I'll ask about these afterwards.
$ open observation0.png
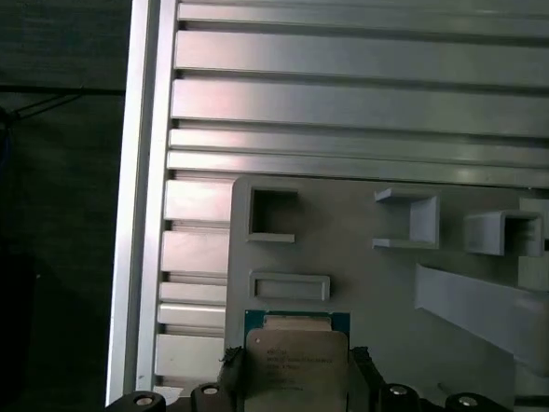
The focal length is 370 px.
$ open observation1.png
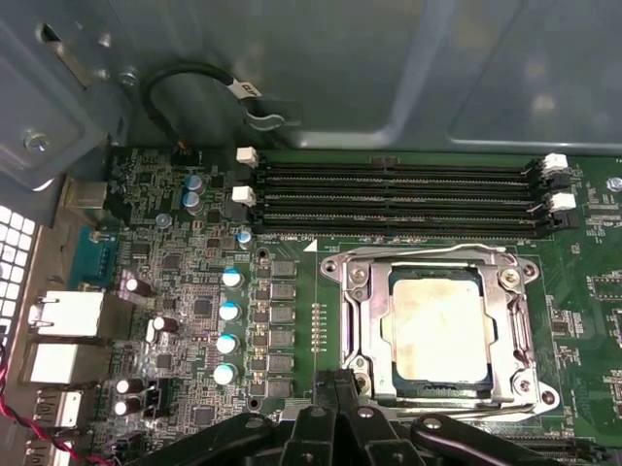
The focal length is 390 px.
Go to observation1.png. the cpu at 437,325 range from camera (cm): 16.6
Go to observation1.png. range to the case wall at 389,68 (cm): 15.1
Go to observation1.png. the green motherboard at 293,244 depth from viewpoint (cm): 18.5
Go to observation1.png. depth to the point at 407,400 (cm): 16.0
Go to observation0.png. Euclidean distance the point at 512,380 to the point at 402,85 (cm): 23.9
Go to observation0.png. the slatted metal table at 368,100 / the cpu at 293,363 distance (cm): 21.4
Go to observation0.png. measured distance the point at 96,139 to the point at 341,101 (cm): 104.9
